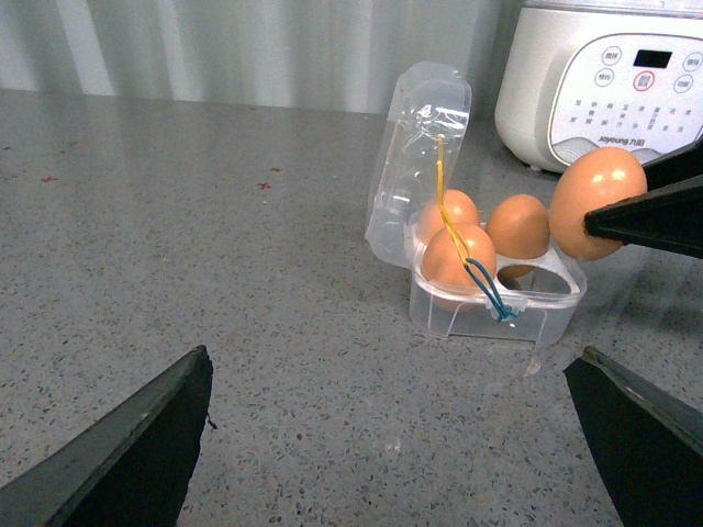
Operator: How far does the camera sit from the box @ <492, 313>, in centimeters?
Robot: Seen from the camera, the box @ <492, 313> lies at a depth of 23.8 centimeters.
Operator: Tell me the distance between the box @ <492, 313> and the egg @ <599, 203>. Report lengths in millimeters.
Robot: In the real scene, the box @ <492, 313> and the egg @ <599, 203> are separated by 75 millimeters, point to point.
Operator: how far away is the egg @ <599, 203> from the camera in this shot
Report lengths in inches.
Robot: From the viewpoint of this photo, the egg @ <599, 203> is 8.3 inches away.
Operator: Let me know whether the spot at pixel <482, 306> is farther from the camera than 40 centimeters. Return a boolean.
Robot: False
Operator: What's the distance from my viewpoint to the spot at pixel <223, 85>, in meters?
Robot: In camera coordinates, the spot at pixel <223, 85> has a depth of 0.718 meters.
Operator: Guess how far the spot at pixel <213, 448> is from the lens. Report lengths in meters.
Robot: The z-distance from the camera to the spot at pixel <213, 448> is 0.187 meters.
